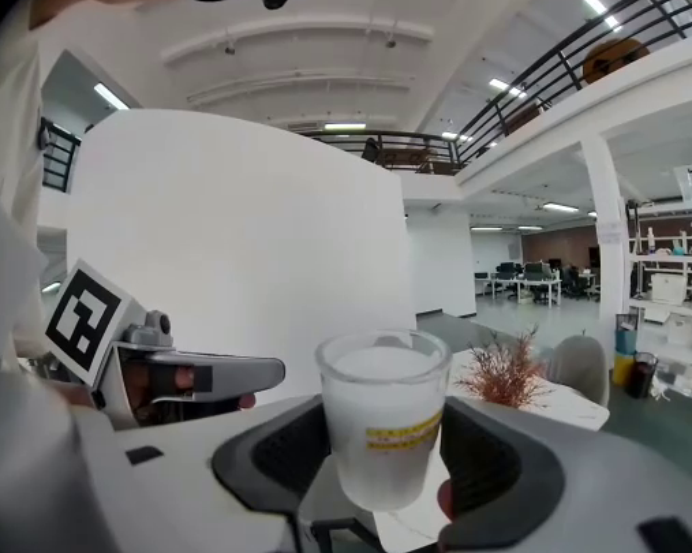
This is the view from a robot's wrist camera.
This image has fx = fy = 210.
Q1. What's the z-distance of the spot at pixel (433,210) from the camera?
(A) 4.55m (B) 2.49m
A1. (A) 4.55m

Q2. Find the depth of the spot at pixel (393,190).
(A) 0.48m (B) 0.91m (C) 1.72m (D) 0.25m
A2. (C) 1.72m

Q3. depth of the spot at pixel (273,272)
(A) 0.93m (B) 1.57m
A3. (B) 1.57m

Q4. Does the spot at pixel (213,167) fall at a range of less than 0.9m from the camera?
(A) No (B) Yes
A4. (A) No

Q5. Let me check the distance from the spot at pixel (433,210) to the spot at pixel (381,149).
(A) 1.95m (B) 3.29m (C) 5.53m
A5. (A) 1.95m

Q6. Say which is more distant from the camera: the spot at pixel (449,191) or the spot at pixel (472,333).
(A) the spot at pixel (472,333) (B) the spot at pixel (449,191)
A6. (B) the spot at pixel (449,191)

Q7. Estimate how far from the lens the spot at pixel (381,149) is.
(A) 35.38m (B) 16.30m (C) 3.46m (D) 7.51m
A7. (C) 3.46m

